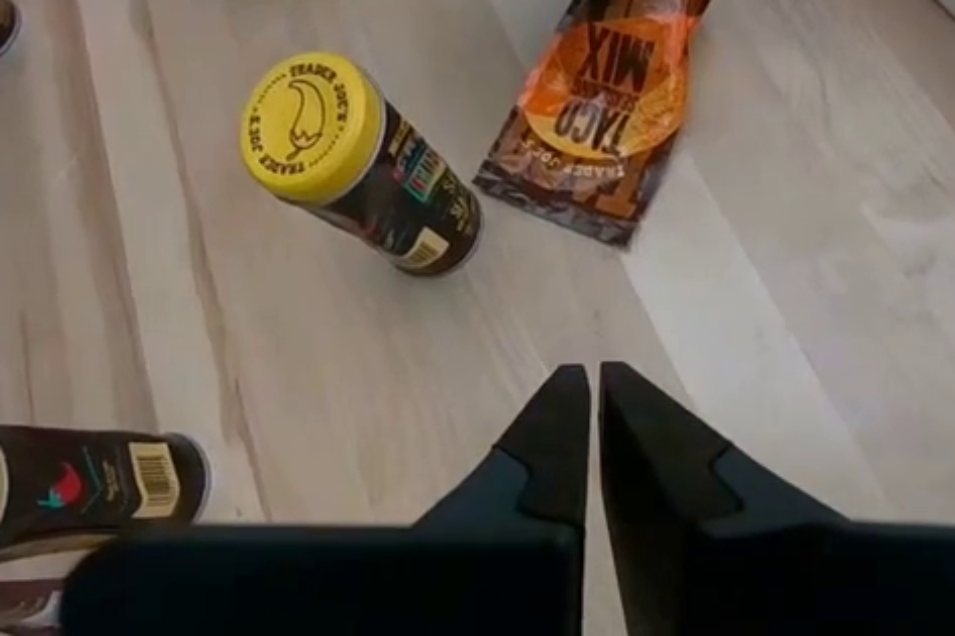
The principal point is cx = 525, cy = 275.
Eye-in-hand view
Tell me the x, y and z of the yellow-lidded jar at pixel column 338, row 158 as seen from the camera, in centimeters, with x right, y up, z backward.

(-5.7, 3.5, -19.5)

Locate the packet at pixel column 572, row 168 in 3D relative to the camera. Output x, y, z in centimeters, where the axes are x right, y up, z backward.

(1.9, 4.8, -29.1)

